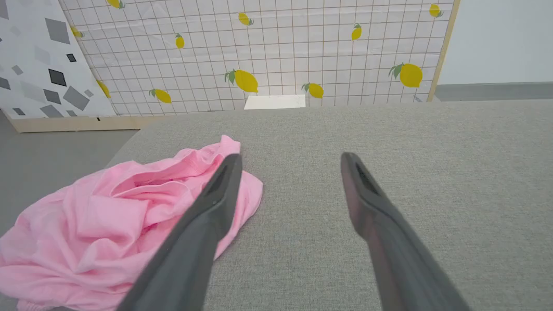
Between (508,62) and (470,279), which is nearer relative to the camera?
(470,279)

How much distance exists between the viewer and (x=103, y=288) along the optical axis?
187 millimetres

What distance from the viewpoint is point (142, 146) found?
395 mm

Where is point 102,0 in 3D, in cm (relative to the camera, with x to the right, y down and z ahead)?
(-50.3, -44.8, 70.9)

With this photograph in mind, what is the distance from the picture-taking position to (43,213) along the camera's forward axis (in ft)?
0.783

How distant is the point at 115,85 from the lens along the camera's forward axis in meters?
0.888

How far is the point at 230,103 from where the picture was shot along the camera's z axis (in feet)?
2.957

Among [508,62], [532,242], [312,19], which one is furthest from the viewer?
[508,62]

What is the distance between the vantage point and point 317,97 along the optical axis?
2.838 ft

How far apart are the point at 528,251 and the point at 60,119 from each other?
4.415 ft

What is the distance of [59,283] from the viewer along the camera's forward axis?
0.189m

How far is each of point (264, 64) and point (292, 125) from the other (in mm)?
498

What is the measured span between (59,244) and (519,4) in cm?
124.2

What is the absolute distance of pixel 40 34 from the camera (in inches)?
30.48

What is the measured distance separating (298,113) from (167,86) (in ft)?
2.141

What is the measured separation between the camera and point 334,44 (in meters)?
0.749

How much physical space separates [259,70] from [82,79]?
62.3 centimetres

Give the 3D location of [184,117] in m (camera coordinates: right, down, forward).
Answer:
(-0.162, -0.067, 0.449)

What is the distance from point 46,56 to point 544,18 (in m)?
1.674

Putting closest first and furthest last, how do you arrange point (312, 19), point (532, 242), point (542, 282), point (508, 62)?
1. point (542, 282)
2. point (532, 242)
3. point (312, 19)
4. point (508, 62)

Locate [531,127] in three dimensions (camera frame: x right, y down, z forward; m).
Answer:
(0.355, -0.039, 0.340)

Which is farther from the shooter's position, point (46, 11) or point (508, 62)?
point (508, 62)

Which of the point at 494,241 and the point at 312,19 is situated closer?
the point at 494,241
